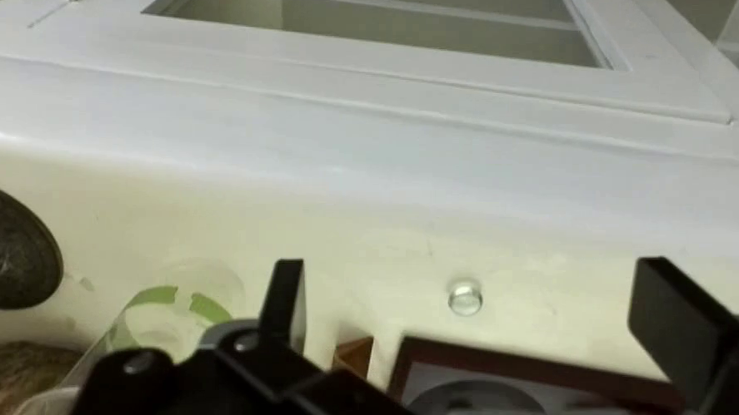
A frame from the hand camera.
the point at 574,28 z distance from camera (inches) = 24.3
farther from lens, the point at 390,371 or the pale shelf @ 353,229 = point at 390,371
viewer distance to the point at 172,299 (inches) = 11.5
depth margin the point at 721,125 over the point at 152,180 (inches) = 3.8
depth of the point at 486,111 (inches) = 14.5
the point at 276,118 distance to camera (inches) = 13.2
